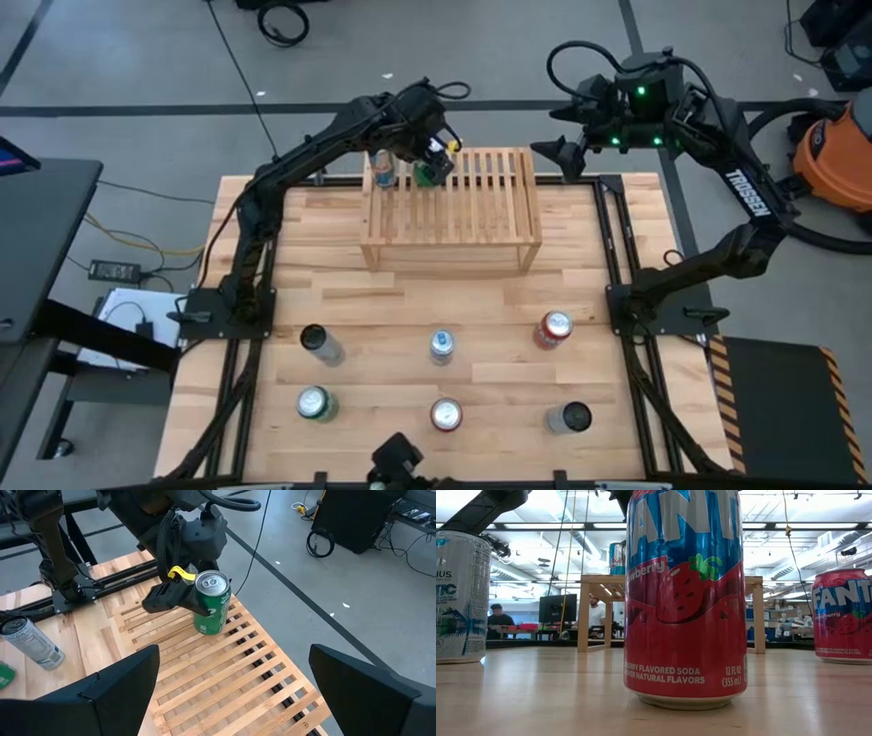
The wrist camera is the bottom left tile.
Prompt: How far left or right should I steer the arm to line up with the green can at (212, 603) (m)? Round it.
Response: left by 0.02 metres

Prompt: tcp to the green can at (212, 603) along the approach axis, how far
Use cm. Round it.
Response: 24 centimetres

